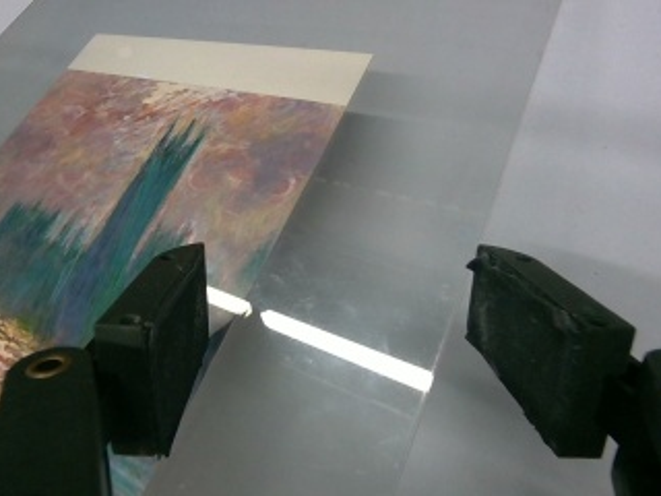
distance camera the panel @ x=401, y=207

14.9 cm

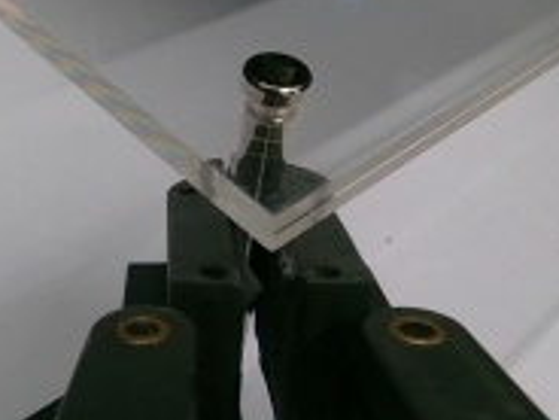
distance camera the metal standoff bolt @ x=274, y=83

9.2 cm

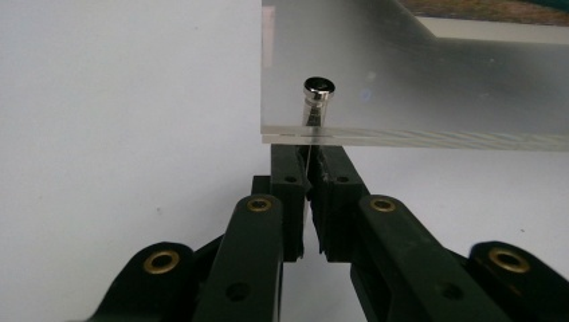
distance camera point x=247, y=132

15.4 cm

